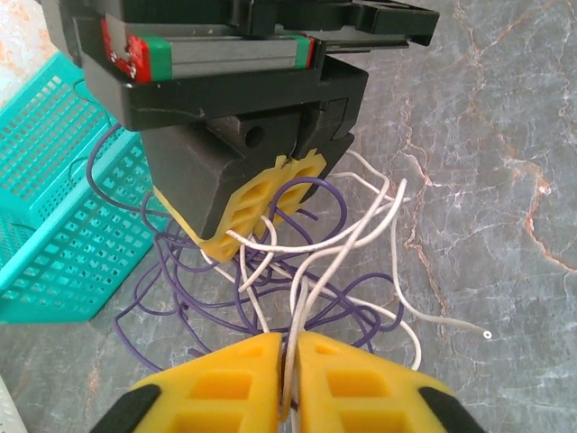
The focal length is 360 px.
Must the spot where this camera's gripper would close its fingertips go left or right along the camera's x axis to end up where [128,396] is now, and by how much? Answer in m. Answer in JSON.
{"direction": "left", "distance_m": 0.028}

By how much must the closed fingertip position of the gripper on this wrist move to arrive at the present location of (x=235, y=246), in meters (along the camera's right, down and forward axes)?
(-0.020, -0.023, 0.043)

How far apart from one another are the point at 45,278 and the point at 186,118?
0.257m

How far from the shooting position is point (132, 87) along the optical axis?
62 millimetres

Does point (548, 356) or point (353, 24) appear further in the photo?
point (548, 356)

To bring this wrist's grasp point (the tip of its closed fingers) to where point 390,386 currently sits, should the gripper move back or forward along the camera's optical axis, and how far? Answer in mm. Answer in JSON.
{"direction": "back", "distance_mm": 29}

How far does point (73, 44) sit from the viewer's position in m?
0.074

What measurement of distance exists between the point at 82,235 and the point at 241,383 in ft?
0.805

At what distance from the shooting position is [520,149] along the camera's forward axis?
0.226m

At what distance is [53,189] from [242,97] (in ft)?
1.770

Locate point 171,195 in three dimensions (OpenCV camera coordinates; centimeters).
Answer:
(-3.8, -0.8, 12.1)

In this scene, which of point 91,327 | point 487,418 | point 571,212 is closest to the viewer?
point 487,418

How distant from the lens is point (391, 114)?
29.1 centimetres

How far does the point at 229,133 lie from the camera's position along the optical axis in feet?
0.300

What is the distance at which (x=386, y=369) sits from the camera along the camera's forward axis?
2.76 inches

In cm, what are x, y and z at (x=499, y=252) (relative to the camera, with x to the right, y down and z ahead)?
(12.4, 2.0, 20.1)

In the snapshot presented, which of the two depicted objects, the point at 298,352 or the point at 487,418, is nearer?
the point at 298,352

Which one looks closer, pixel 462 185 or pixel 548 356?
pixel 548 356

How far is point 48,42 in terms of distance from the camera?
53.0 centimetres

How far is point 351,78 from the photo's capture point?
0.311 ft

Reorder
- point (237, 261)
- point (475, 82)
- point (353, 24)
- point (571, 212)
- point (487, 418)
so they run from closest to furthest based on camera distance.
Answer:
point (353, 24), point (237, 261), point (487, 418), point (571, 212), point (475, 82)

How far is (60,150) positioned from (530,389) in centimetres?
59.1

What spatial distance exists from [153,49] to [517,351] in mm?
204

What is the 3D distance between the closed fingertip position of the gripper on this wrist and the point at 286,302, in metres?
0.157

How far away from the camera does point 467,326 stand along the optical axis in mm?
188

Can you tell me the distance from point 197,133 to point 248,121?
0.019 metres

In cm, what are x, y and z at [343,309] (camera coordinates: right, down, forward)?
(3.8, 5.9, 22.7)
